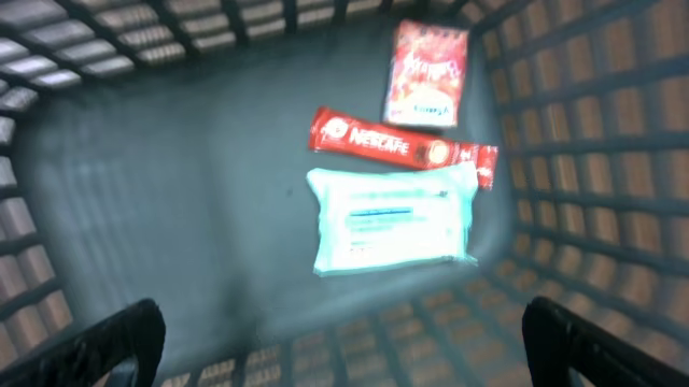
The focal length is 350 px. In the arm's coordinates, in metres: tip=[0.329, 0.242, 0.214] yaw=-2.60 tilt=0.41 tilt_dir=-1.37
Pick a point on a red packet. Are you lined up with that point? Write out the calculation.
Red packet: at (429, 59)
Where the gripper would land: (309, 218)
Gap right in the picture ≈ 0.088 m
Gap up in the picture ≈ 0.123 m
Picture right, in the arm's axes = (cos(yaw), sin(yaw)) = (cos(-2.60), sin(-2.60)) = (-0.857, -0.516)
Picture up, in the arm's axes = (-sin(yaw), cos(yaw)) = (0.516, -0.857)
Move = gap right · picture right + gap up · picture up = 0.088 · (-0.857, -0.516) + 0.123 · (0.516, -0.857) = (-0.012, -0.151) m
New position = tip + move = (0.329, 0.242) + (-0.012, -0.151) = (0.317, 0.091) m
Length of the move = √((-0.012)² + (-0.151)²) = 0.151 m
Lined up (within 0.02 m)? 0.151 ≥ 0.02, so no
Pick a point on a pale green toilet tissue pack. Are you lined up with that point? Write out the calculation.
Pale green toilet tissue pack: at (395, 215)
Where the gripper would land: (309, 218)
Gap right in the picture ≈ 0.068 m
Gap up in the picture ≈ 0.003 m
Picture right, in the arm's axes = (cos(yaw), sin(yaw)) = (cos(-2.60), sin(-2.60)) = (-0.857, -0.516)
Picture up, in the arm's axes = (-sin(yaw), cos(yaw)) = (0.516, -0.857)
Move = gap right · picture right + gap up · picture up = 0.068 · (-0.857, -0.516) + 0.003 · (0.516, -0.857) = (-0.057, -0.038) m
New position = tip + move = (0.329, 0.242) + (-0.057, -0.038) = (0.272, 0.204) m
Length of the move = √((-0.057)² + (-0.038)²) = 0.069 m
Lined up (within 0.02 m)? 0.069 ≥ 0.02, so no
